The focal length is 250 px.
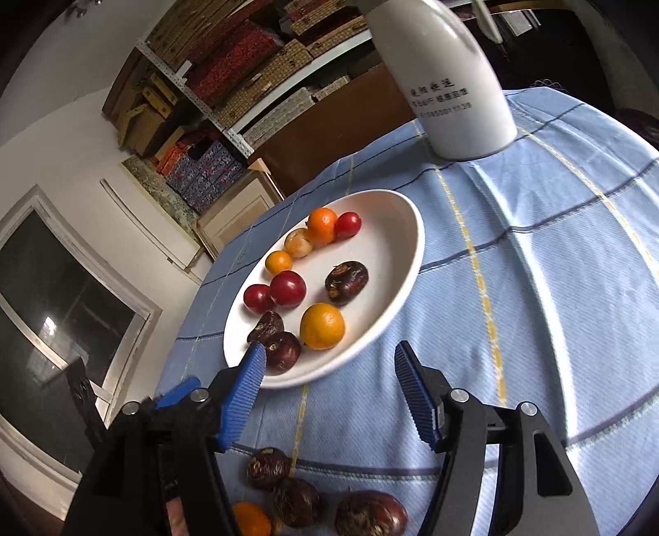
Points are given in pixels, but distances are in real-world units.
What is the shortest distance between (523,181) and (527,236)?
0.274ft

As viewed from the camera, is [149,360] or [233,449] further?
[149,360]

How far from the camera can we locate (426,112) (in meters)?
0.256

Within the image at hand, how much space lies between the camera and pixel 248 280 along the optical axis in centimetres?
35.0

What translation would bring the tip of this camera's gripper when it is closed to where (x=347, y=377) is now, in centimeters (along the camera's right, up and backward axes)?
(1.2, -4.0, -6.2)

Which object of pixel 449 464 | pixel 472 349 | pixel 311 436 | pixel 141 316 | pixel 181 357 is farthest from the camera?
pixel 141 316

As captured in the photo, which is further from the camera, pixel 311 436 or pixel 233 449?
pixel 233 449

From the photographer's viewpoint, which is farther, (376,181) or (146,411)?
(376,181)

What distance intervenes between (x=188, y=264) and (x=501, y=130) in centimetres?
159.3

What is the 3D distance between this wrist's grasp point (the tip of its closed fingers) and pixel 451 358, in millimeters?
83

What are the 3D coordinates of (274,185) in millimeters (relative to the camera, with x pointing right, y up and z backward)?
(-270, 454, -1133)

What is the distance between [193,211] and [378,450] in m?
1.740

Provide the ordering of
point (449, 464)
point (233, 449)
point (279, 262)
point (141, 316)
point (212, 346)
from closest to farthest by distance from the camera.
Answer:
point (449, 464) < point (233, 449) < point (279, 262) < point (212, 346) < point (141, 316)

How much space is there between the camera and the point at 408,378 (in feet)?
0.312

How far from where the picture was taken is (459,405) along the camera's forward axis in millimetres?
67

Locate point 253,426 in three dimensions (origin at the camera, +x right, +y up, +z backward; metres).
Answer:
(-0.077, -0.145, -0.214)

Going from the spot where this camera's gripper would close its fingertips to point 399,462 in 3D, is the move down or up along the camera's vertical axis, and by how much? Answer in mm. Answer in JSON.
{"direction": "down", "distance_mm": 76}

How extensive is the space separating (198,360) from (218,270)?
0.940ft

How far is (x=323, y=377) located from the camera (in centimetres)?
20.6

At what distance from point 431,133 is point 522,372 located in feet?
1.032

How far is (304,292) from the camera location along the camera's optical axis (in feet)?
0.908

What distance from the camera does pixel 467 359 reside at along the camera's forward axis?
5.58 inches

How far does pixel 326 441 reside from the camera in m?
0.163

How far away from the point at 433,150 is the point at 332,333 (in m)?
0.322

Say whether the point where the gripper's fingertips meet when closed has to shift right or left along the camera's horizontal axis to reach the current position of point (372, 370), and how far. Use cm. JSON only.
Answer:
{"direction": "right", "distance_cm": 3.0}

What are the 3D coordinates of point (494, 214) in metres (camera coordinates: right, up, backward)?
(0.150, 0.061, -0.193)

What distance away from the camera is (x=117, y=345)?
102.6cm
